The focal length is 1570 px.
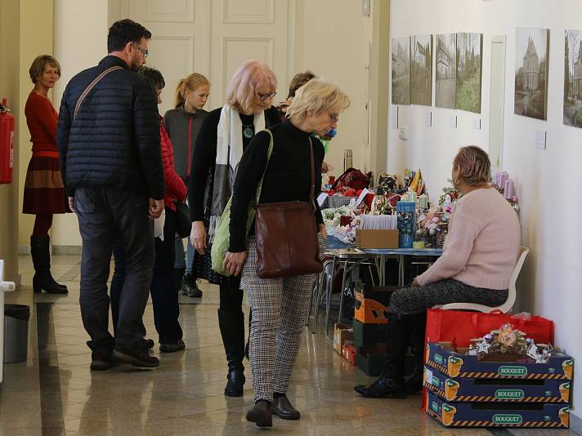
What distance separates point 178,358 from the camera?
925 cm

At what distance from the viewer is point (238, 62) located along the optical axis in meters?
17.3

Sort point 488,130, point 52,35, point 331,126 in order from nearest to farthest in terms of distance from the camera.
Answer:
point 331,126 → point 488,130 → point 52,35

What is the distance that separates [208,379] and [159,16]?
362 inches

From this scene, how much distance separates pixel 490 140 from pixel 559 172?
1.92 m

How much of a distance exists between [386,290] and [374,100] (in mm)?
6112

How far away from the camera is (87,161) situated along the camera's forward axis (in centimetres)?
829

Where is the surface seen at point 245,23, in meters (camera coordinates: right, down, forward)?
(-0.50, -2.14, 17.31)

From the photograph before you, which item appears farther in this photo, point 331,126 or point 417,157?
point 417,157

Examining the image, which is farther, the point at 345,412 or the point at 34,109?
the point at 34,109

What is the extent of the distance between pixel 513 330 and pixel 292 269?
128 centimetres

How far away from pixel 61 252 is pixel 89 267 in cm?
805

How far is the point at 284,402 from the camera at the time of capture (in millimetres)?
7305

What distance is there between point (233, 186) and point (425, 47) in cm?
544

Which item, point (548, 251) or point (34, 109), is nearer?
point (548, 251)

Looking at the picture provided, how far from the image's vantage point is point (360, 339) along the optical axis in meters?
8.95

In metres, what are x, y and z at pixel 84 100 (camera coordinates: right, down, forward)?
(-1.09, -0.62, 8.30)

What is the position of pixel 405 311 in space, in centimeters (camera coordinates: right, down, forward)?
(58, 48, 800)

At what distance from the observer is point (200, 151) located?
788 cm

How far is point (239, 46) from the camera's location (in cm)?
1729

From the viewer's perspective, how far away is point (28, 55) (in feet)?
52.1

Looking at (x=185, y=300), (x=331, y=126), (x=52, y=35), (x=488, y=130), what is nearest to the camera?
(x=331, y=126)

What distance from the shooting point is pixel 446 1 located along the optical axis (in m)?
11.4
